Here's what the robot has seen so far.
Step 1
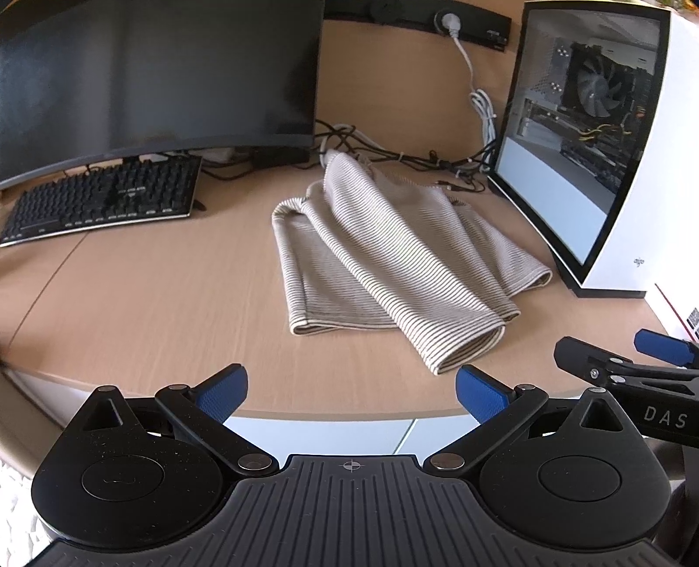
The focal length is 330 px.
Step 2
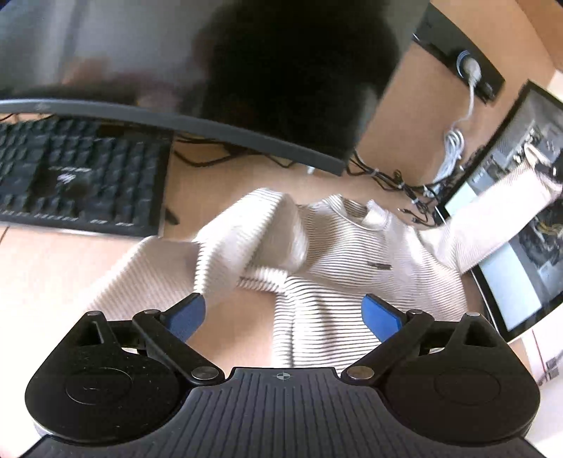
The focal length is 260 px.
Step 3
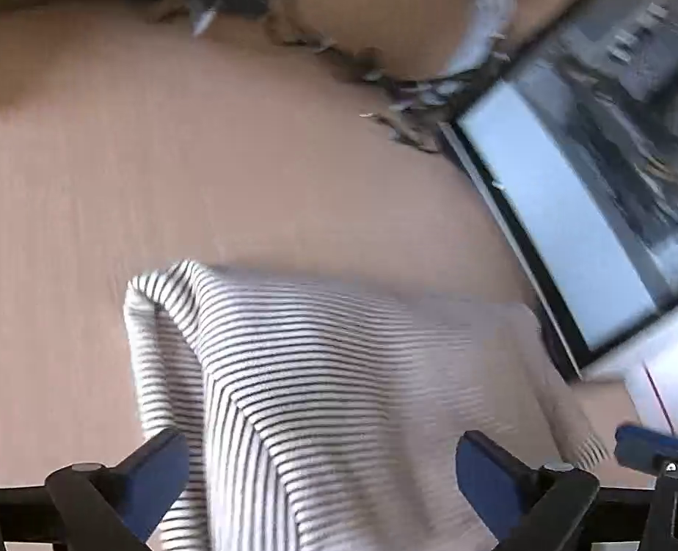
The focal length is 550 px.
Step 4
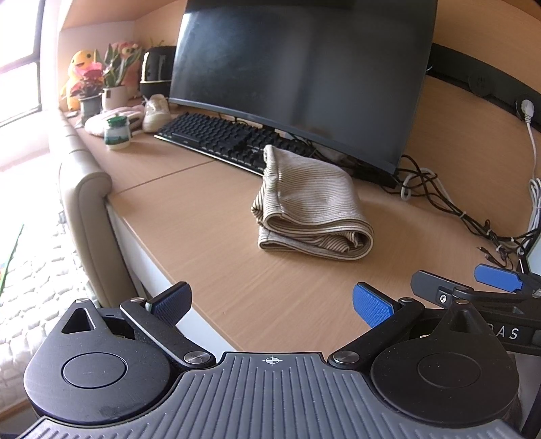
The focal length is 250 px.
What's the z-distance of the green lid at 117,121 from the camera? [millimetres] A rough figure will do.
Roughly 551 mm

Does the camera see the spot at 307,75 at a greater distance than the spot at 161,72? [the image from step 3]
Yes

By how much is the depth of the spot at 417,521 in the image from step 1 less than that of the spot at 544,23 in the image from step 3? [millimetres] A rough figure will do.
518 mm

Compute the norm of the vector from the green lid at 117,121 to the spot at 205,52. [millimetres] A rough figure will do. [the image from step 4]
Roughly 297 mm

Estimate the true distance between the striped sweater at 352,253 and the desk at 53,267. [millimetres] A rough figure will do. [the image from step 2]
Roughly 318 mm

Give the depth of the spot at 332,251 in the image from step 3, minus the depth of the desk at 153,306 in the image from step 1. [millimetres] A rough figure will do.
66 mm

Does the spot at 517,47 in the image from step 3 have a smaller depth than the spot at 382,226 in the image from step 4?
No

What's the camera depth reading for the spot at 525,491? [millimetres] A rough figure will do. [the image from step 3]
Roughly 100 mm

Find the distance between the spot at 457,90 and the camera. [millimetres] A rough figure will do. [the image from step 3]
Roughly 648 mm

